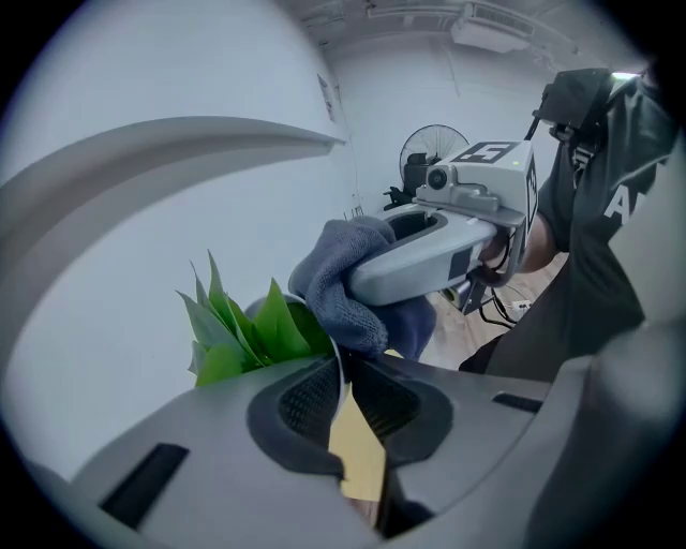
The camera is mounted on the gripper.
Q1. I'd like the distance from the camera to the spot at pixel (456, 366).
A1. About 897 mm.

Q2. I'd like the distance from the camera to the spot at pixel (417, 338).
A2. About 112 mm.

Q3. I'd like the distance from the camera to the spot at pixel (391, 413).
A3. About 65 mm.

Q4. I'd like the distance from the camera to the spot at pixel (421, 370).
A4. About 69 mm.

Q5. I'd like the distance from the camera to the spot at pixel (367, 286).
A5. About 82 mm.

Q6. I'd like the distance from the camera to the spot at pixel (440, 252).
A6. About 80 mm.

